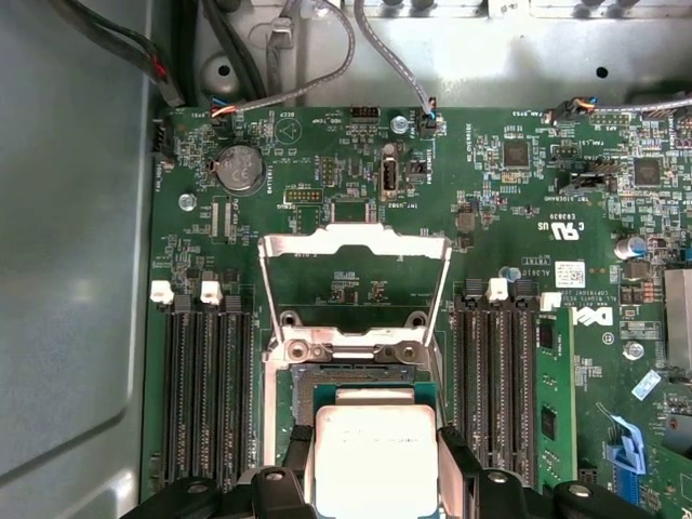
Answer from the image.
Estimate the camera's range to the small silver-tan square cpu located at (x=373, y=468). Roughly is fine.
~14 cm.
Estimate the camera's range to the spot at pixel (x=503, y=50). Roughly is fine.
~21 cm.
Estimate the camera's range to the spot at pixel (x=248, y=39). Roughly is fine.
~22 cm.
Estimate the camera's range to the spot at pixel (x=65, y=497). Roughly is fine.
~14 cm.
Estimate the camera's range to the spot at pixel (x=111, y=181). Roughly is fine.
~16 cm.
Estimate the camera's range to the spot at pixel (x=77, y=121). Roughly is fine.
~14 cm.
distance from camera to the spot at pixel (x=43, y=440)? Roughly is fine.
~13 cm.
Depth to the spot at pixel (x=627, y=35), please. Roughly is fine.
~21 cm.
